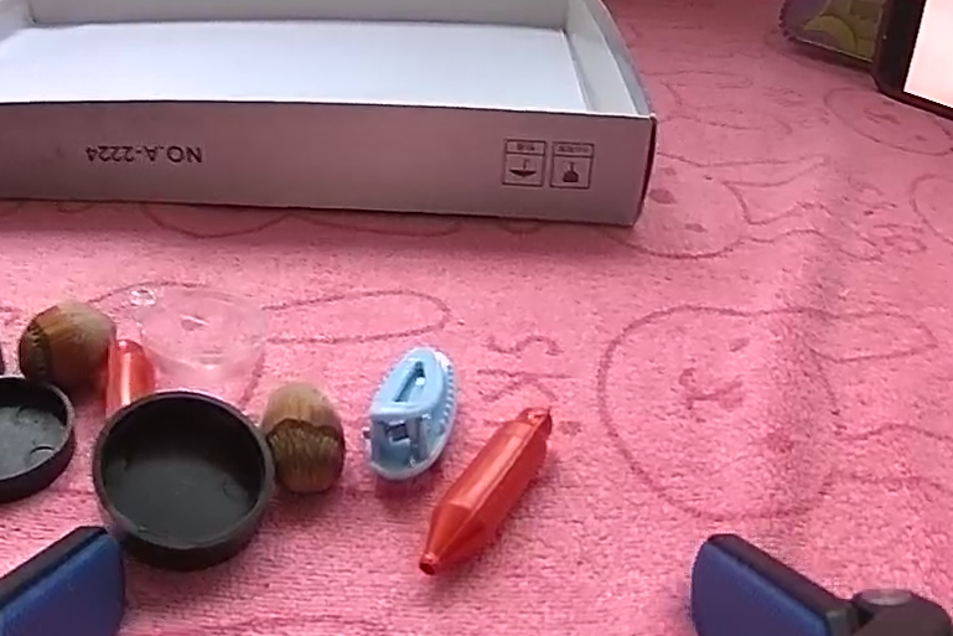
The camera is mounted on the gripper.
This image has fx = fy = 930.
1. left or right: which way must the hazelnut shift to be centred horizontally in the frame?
right
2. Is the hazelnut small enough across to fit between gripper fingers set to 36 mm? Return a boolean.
true
